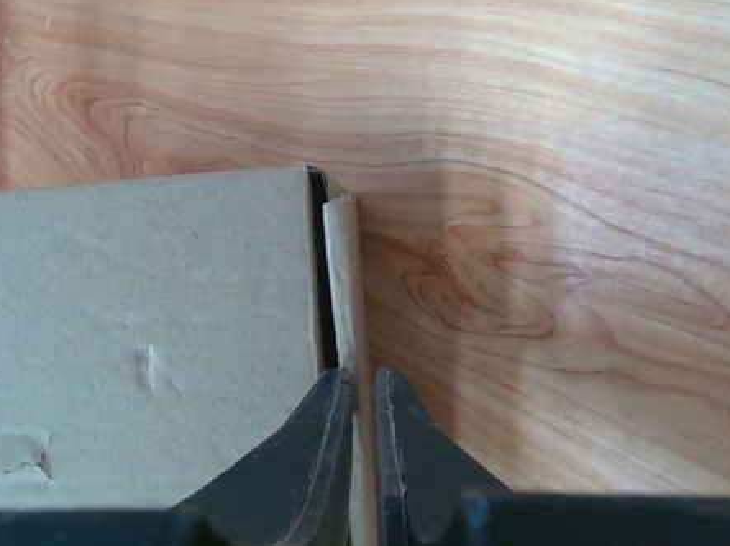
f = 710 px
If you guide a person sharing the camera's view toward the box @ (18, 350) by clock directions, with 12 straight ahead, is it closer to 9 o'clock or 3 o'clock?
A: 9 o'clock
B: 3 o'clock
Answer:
A
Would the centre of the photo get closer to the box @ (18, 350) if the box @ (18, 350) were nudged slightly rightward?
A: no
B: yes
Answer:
B
